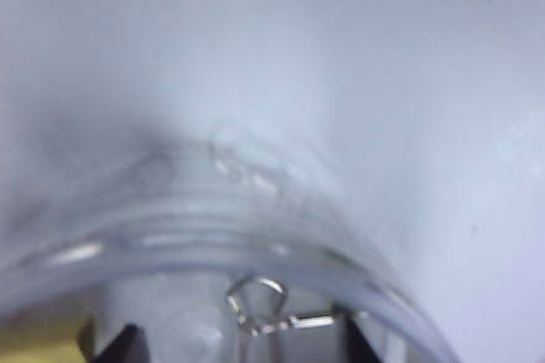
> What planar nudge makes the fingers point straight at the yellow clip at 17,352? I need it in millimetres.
46 left, 16 down
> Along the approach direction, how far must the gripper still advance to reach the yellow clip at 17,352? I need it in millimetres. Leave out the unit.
9
